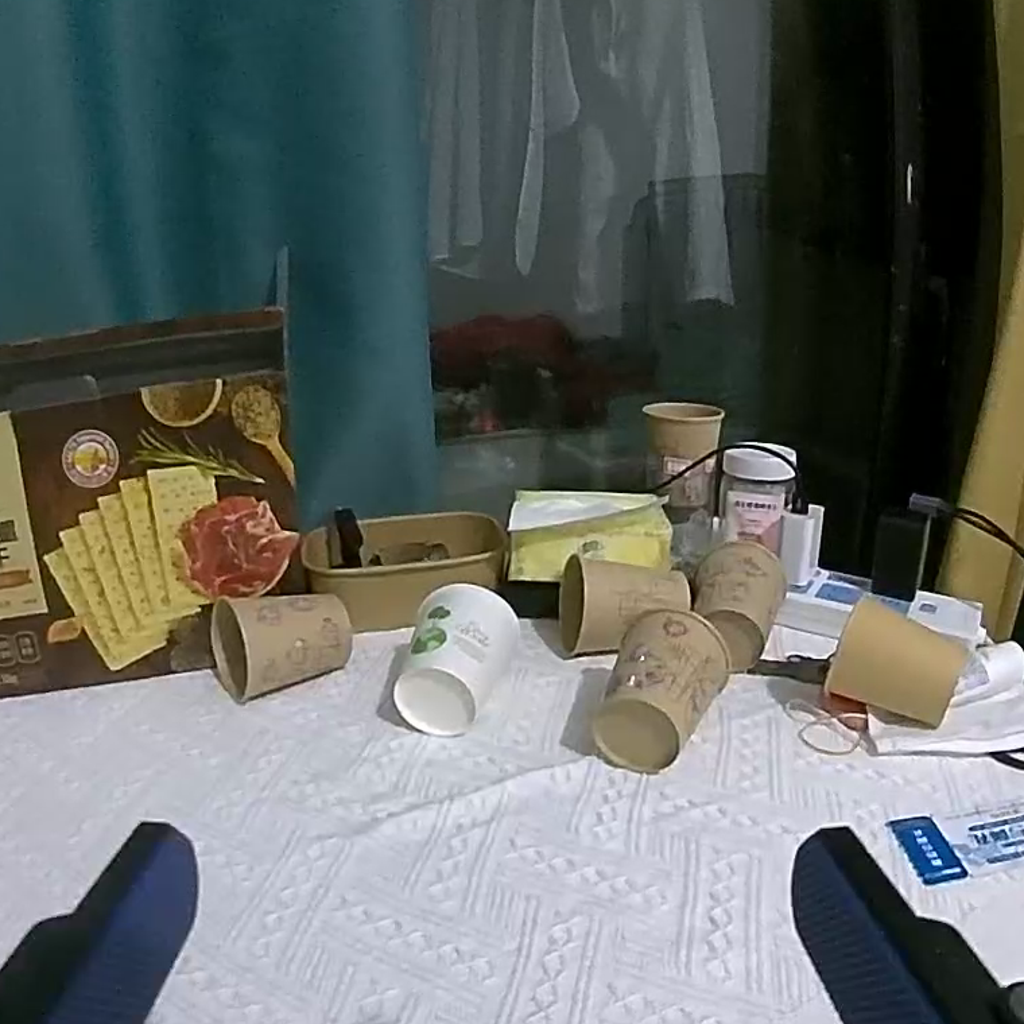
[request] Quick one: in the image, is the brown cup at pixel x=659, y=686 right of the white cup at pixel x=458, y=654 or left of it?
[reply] right
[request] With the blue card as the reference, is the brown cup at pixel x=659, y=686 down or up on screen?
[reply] up
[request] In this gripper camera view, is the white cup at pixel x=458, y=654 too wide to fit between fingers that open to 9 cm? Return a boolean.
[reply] false
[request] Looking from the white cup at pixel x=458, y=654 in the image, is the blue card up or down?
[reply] down
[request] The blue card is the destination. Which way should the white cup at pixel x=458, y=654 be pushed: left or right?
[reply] right
